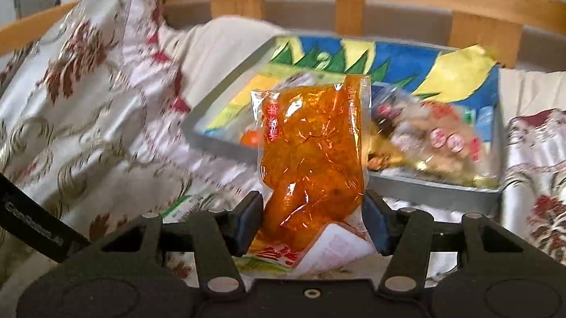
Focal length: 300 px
width (the orange snack bag seen at (310,128)) = 2 in
farther from lens, the wooden headboard seen at (491,15) or the orange snack bag seen at (310,128) = the wooden headboard
